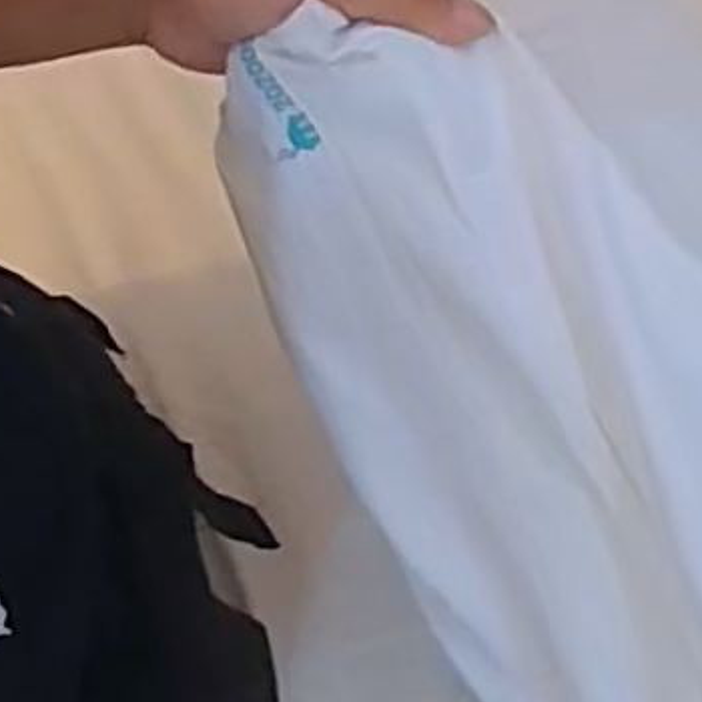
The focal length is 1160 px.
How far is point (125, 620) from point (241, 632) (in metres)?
0.160

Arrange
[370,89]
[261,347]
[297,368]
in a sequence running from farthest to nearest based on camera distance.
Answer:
[261,347] → [297,368] → [370,89]

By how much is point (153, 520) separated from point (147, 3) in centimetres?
21.7

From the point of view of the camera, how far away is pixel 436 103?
0.407 metres

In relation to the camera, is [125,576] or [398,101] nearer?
[398,101]

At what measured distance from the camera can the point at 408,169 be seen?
16.26 inches

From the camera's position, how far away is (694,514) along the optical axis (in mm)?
527

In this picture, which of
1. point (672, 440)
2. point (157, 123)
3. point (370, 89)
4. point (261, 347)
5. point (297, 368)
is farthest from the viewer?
point (157, 123)

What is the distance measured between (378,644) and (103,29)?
510 millimetres

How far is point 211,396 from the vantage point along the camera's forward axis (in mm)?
813

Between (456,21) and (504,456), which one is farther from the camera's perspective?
(504,456)

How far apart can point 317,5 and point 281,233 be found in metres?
0.088

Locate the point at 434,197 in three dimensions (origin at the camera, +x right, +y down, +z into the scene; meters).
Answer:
(0.030, -0.055, 0.419)

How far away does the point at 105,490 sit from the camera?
1.536 feet

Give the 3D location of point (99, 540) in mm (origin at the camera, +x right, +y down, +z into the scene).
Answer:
(-97, 73, 456)

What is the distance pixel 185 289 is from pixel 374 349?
41.4 centimetres

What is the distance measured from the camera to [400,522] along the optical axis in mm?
498

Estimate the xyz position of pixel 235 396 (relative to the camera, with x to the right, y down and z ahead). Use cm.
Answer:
(-7.9, 3.1, 81.1)

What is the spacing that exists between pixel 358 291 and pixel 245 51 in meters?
0.097

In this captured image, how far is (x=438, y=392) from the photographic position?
45.5 centimetres

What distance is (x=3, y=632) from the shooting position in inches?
14.67

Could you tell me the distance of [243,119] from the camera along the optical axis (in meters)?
0.414

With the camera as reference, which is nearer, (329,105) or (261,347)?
(329,105)
